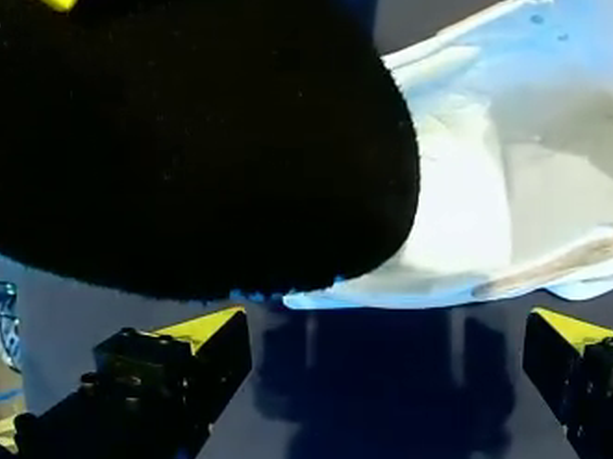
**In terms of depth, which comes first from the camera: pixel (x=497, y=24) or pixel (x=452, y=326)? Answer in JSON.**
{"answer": "pixel (x=497, y=24)"}

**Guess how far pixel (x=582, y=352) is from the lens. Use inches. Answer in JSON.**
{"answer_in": 3.1}

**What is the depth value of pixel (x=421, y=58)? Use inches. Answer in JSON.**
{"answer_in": 4.8}

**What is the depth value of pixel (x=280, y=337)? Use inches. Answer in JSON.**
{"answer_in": 8.2}

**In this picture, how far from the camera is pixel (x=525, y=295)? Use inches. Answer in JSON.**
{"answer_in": 7.2}

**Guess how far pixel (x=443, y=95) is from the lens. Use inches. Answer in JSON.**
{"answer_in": 5.4}

